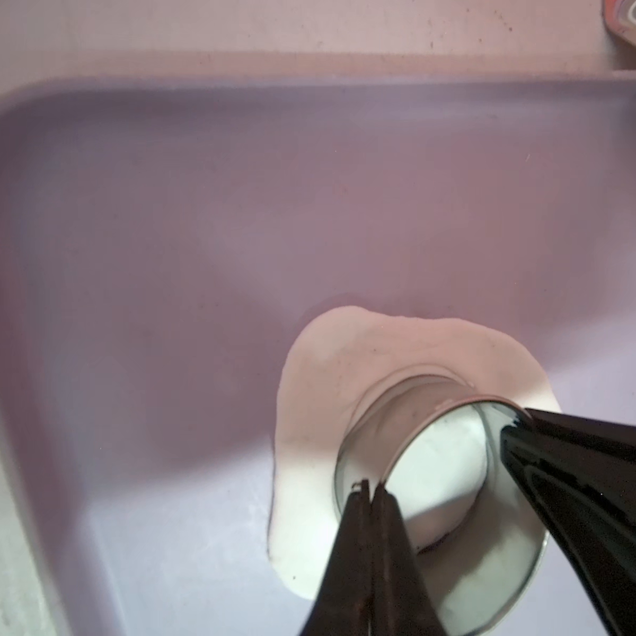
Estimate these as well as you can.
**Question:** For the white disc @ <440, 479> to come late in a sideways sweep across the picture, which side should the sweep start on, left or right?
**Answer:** left

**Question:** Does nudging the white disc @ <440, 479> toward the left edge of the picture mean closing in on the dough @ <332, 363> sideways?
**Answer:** yes

